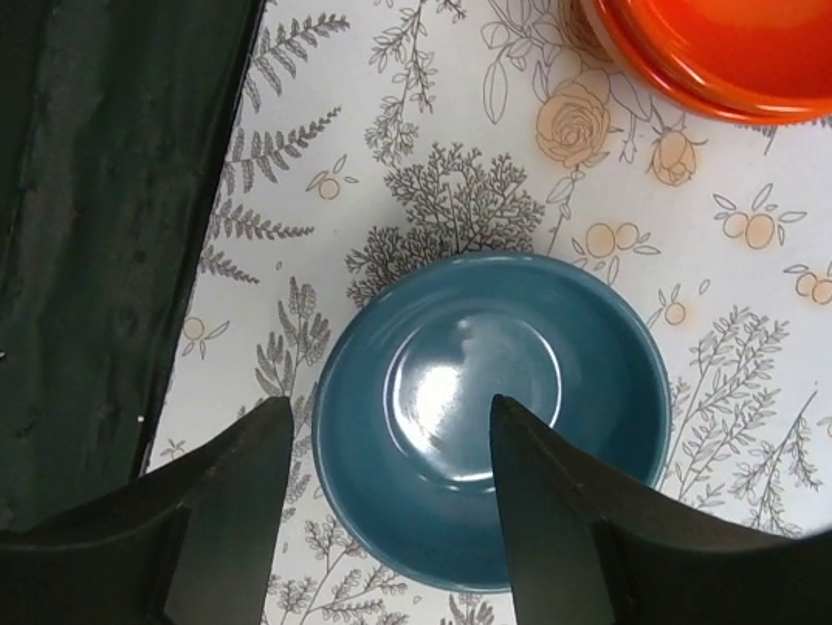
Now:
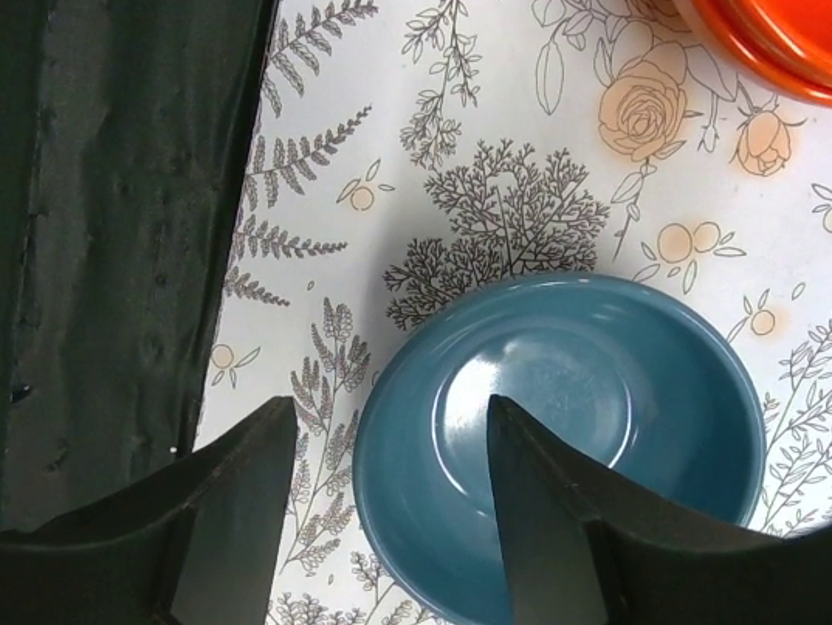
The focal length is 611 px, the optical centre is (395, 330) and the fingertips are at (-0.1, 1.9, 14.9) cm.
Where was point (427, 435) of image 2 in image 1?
[379, 406]
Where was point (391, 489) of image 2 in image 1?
[347, 456]
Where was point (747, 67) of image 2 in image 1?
[660, 92]
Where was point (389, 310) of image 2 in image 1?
[349, 291]
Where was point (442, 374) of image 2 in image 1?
[394, 349]
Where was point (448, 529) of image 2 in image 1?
[399, 495]
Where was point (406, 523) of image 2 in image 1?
[362, 488]
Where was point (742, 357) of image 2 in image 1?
[659, 344]
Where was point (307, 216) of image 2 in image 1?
[279, 202]
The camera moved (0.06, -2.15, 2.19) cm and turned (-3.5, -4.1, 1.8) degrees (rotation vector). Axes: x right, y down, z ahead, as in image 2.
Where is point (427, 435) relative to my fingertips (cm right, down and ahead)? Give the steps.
In image 1: (379, 406)
Lens distortion: small
Without the rotation = (379, 406) rotated by (3.5, 4.1, -1.8) degrees = (425, 368)
Disparity in y = 368 − 435 = -67 px
Pixels from centre = 368 − 330 = 38 px
Depth = (focal length × move down − pixels from centre × move ahead) ÷ disparity = (611 × (-2.15) − 38 × 2.19) ÷ (-67) = (-1313.65 − 83.22) ÷ (-67) = -1396.87 ÷ (-67) = 20.8 cm
Right of the camera = (x − centre x) × depth ÷ focal length = (427 − 395) × 20.8 ÷ 611 = 1.1 cm
Down from the camera = (y − centre y) × depth ÷ focal length = (435 − 330) × 20.8 ÷ 611 = 3.6 cm
Offset = (right, down, depth) − fingertips = (1.1, 3.6, 20.8) − (-0.1, 1.9, 14.9) = (1.2, 1.7, 5.9) cm
Between the fingers? no
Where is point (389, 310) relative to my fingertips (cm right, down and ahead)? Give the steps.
In image 1: (349, 291)
Lens distortion: small
Without the rotation = (349, 291) rotated by (3.5, 4.1, -1.8) degrees = (391, 254)
Disparity in y = 254 − 310 = -56 px
Pixels from centre = 254 − 330 = -76 px
Depth = (focal length × move down − pixels from centre × move ahead) ÷ disparity = (611 × (-2.15) − (-76) × 2.19) ÷ (-56) = (-1313.65 − (-166.44)) ÷ (-56) = -1147.21 ÷ (-56) = 20.5 cm
Right of the camera = (x − centre x) × depth ÷ focal length = (389 − 395) × 20.5 ÷ 611 = -0.2 cm
Down from the camera = (y − centre y) × depth ÷ focal length = (310 − 330) × 20.5 ÷ 611 = -0.7 cm
Offset = (right, down, depth) − fingertips = (-0.2, -0.7, 20.5) − (-0.1, 1.9, 14.9) = (-0.1, -2.6, 5.6) cm
Between the fingers? no
